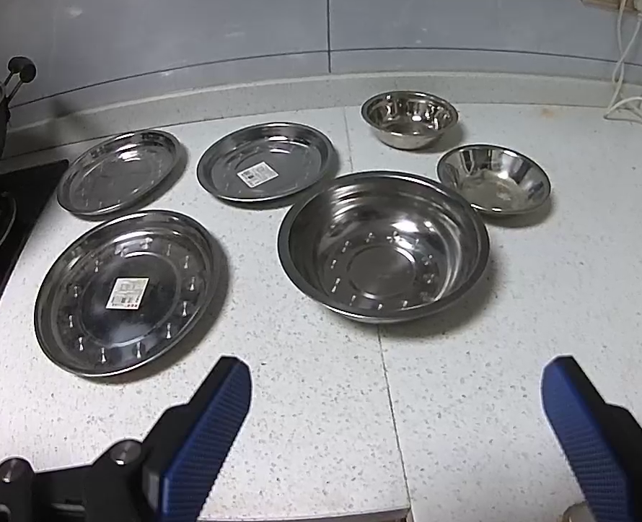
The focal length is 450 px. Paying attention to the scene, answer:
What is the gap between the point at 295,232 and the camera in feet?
1.33

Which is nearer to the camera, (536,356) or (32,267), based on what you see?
(536,356)

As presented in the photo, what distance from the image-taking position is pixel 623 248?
0.41m

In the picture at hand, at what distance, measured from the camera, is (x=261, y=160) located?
1.847 feet

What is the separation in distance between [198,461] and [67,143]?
29.85 inches

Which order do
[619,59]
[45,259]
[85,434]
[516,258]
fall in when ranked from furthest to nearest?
1. [619,59]
2. [45,259]
3. [516,258]
4. [85,434]

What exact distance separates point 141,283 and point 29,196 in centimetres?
31.9

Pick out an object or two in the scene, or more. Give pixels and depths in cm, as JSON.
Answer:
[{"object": "medium plate", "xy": [122, 172], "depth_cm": 58.2}, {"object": "large bowl", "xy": [384, 245], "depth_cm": 44.0}, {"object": "large plate", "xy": [131, 294], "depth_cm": 42.2}]

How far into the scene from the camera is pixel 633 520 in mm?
54

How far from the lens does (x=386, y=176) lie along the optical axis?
0.44 m

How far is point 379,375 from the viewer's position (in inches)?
13.48

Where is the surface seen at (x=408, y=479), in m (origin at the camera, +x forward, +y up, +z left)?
(0.282, -0.155, -0.056)

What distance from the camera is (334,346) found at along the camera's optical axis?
1.202 ft

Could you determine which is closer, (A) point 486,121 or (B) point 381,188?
(B) point 381,188

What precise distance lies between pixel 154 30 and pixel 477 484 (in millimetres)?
672

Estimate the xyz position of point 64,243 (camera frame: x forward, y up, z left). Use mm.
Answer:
(488, 17, 324)

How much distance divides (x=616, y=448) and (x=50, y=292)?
1.616ft

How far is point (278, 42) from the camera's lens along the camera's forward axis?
0.59m
